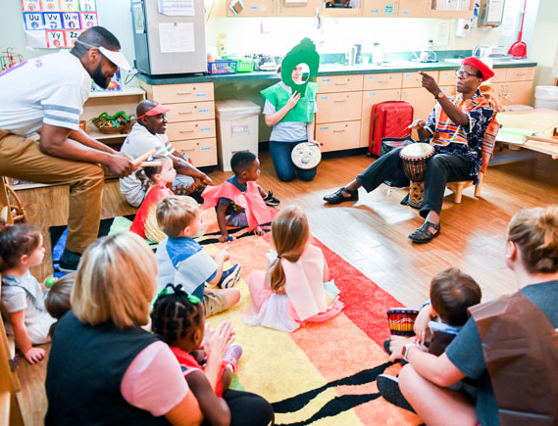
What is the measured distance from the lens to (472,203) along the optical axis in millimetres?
3858

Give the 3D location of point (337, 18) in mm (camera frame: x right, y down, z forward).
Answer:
(617, -2045, 5062)

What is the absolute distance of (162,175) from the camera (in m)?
3.06

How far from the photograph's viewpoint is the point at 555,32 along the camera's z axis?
5.47 meters

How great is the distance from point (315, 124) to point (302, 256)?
9.11ft

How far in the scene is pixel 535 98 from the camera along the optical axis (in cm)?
552

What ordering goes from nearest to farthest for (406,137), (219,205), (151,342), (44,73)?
(151,342) < (44,73) < (219,205) < (406,137)

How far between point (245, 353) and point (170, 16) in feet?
9.90

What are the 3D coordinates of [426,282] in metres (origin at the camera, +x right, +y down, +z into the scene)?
(0.82, 0.39, 2.69)

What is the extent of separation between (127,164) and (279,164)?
1.73 m

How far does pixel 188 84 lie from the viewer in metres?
4.16

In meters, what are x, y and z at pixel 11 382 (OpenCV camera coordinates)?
(-0.92, 0.58, 1.66)

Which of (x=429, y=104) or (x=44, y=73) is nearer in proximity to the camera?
(x=44, y=73)

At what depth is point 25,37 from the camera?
4184 millimetres

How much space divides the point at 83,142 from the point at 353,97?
2829mm

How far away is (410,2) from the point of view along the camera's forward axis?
16.8 feet

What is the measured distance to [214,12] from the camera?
4540 millimetres

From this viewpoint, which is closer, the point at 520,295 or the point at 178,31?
the point at 520,295

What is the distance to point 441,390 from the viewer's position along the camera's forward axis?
1612 mm

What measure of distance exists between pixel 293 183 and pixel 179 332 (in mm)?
2940

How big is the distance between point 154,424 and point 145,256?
43 cm

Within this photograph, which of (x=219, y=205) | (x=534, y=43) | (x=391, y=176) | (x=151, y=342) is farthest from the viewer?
(x=534, y=43)

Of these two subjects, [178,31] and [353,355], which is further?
[178,31]
